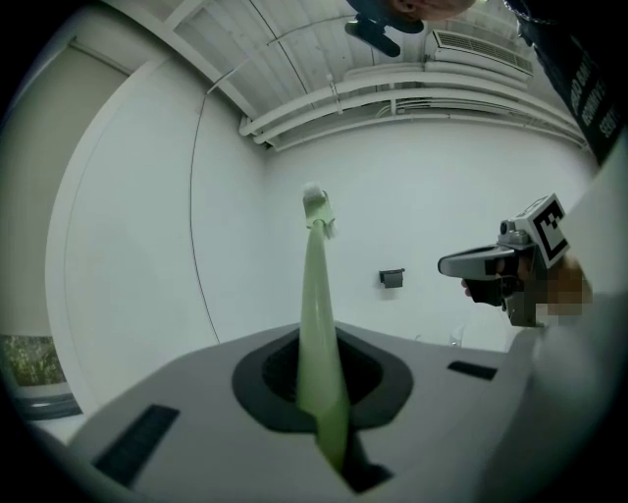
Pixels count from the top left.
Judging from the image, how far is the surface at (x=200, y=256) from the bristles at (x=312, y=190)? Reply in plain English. The surface at (x=200, y=256) and the bristles at (x=312, y=190) are 90.7cm apart.
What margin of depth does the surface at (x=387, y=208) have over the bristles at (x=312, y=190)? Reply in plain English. The extra depth of the surface at (x=387, y=208) over the bristles at (x=312, y=190) is 90.0cm.
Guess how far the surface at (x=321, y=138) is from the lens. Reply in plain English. The z-distance from the camera to the surface at (x=321, y=138) is 143.7cm.
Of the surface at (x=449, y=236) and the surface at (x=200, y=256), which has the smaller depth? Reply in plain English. Between the surface at (x=449, y=236) and the surface at (x=200, y=256), the lens is nearest to the surface at (x=200, y=256).
